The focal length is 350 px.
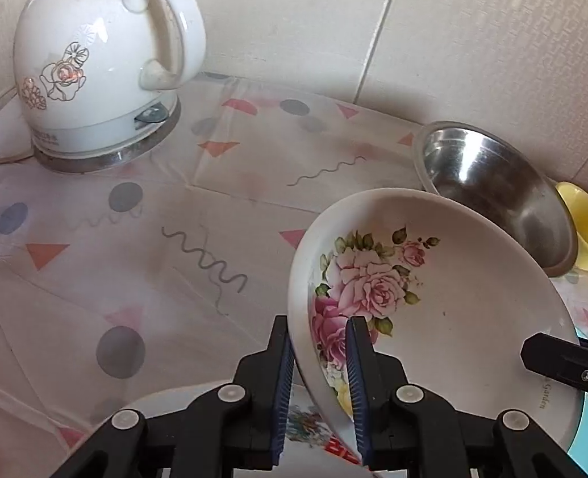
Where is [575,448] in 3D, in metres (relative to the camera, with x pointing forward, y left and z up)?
(0.168, -0.216, -0.167)

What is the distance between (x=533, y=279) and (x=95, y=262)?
10.53 inches

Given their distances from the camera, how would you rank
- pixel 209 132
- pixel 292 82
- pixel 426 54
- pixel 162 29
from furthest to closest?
pixel 292 82 → pixel 426 54 → pixel 209 132 → pixel 162 29

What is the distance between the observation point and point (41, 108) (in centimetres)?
19.9

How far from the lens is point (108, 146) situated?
0.25 metres

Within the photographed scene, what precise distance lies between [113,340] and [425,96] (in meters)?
0.39

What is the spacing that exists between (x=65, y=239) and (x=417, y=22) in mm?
376

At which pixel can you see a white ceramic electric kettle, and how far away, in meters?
(105, 65), 0.196 meters

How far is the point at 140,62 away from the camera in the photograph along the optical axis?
214 mm

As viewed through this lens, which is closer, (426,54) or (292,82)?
(426,54)

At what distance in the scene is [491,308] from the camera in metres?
0.16

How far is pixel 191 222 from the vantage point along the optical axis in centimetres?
23.9

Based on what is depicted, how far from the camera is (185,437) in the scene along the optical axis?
2.47 inches

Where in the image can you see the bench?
(94,236)

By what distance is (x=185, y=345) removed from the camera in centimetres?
18.9

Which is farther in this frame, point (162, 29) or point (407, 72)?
point (407, 72)

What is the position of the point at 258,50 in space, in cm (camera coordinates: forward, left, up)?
(33.9, 4.1, 20.3)

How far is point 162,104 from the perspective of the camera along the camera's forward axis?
0.862ft

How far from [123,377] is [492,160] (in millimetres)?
361
